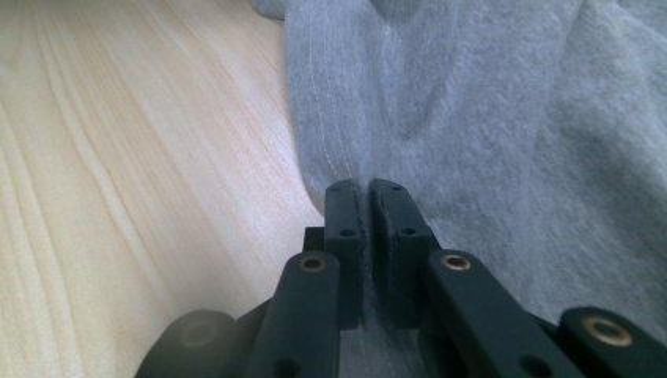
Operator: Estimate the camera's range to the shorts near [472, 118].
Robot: 122 mm.
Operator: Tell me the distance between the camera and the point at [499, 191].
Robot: 102 mm.
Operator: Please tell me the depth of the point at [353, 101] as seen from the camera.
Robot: 121 mm.
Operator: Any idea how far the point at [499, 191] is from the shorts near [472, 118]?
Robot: 33 mm.
